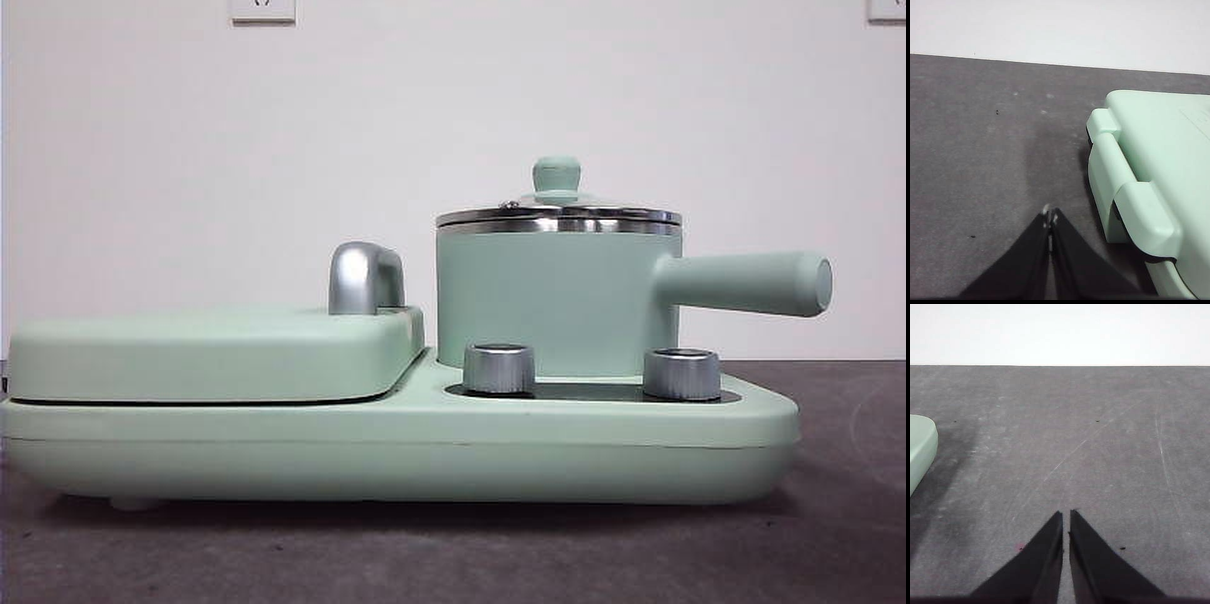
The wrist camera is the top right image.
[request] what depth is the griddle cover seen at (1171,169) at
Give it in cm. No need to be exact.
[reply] 21 cm
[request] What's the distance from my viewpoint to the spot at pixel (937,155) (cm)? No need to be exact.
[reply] 33 cm
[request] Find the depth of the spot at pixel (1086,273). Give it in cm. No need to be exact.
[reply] 7 cm
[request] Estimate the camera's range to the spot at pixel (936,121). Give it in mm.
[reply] 396 mm
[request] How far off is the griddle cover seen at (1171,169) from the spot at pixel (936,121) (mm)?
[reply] 319 mm
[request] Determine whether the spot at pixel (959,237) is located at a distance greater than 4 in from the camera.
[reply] Yes
